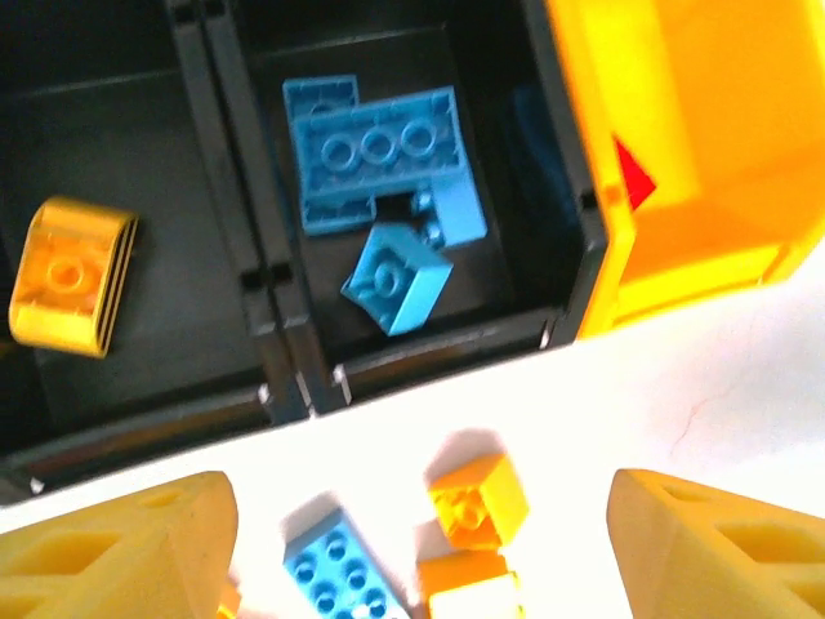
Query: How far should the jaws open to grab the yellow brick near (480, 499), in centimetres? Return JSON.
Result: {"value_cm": 4.2}
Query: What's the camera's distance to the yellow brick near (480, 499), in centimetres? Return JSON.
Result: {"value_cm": 22.8}
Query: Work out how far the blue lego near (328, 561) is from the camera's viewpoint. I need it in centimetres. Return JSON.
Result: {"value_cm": 22.0}
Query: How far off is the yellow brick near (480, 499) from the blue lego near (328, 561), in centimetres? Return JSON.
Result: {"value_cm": 7.2}
